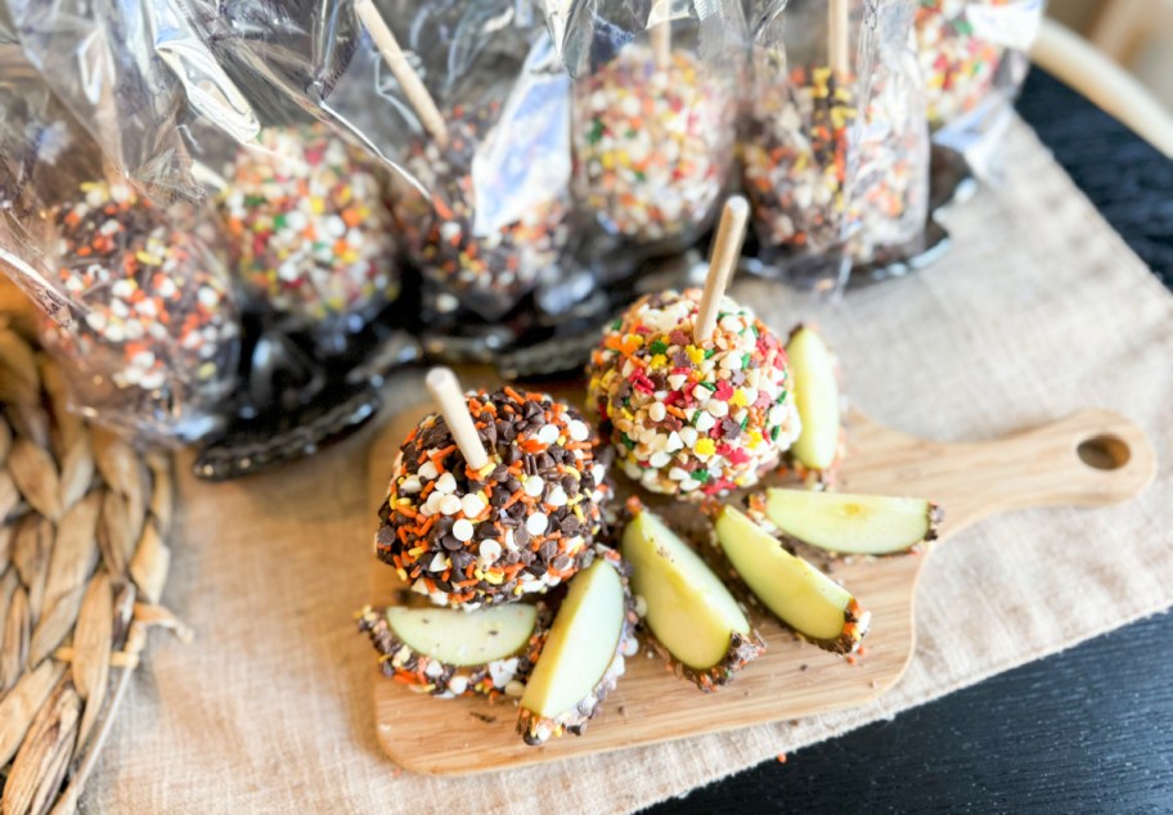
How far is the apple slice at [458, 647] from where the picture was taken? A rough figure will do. ~0.51 meters
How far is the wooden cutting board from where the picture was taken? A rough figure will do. ~0.52 meters
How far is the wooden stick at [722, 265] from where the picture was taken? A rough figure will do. ~0.47 meters
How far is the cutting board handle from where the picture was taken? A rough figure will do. ~0.56 meters
